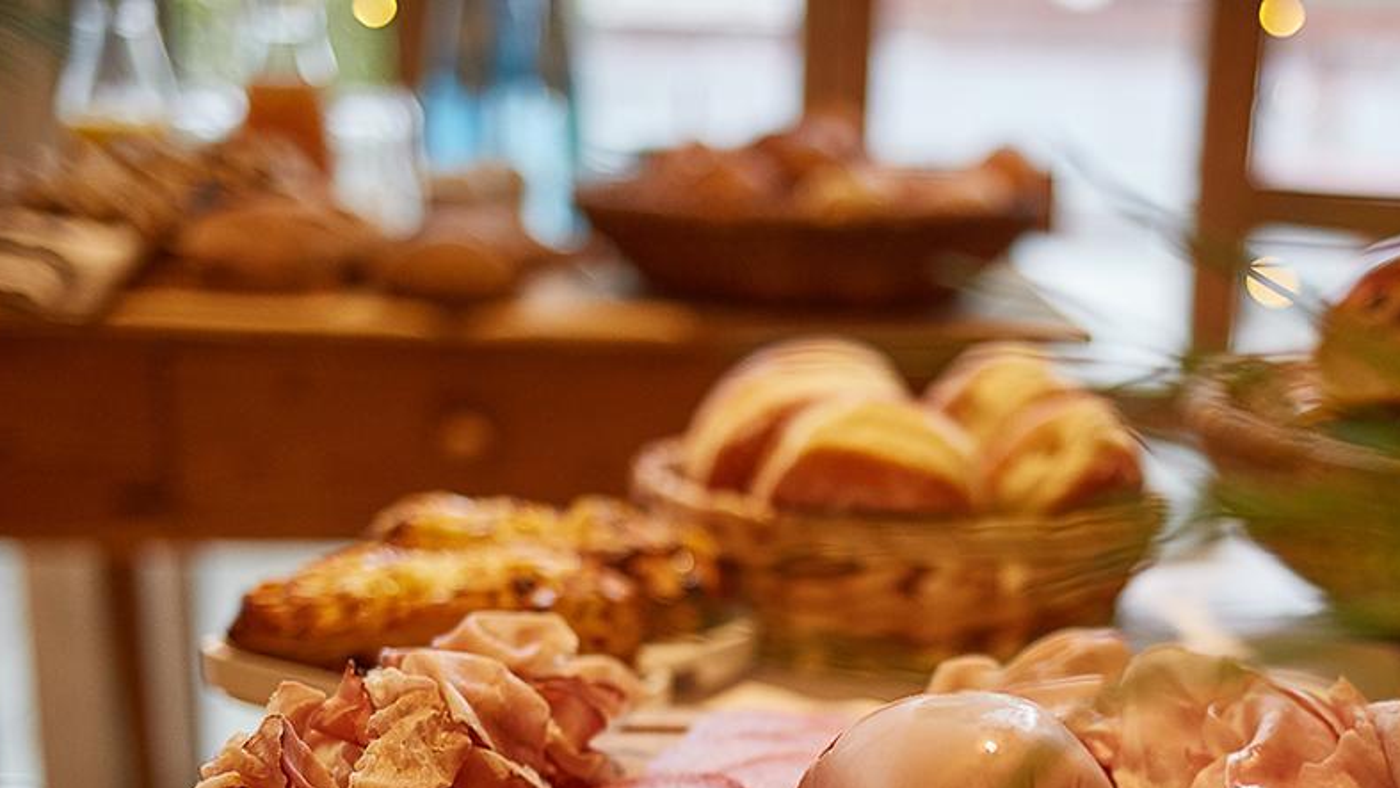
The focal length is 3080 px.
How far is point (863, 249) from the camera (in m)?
1.611
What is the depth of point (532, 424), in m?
1.642
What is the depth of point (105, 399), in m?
1.595
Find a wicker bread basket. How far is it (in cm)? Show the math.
Position in the image: (908, 570)
Opposite edges: (634, 497), (1121, 589)
Size in the image = sqrt((1121 - 634)^2 + (589 - 497)^2) = 496 px
Actual size: about 18.7 cm
Distance from the camera = focal length * actual size / size in the image = 3080 * 18.7 / 496 = 116.1 cm
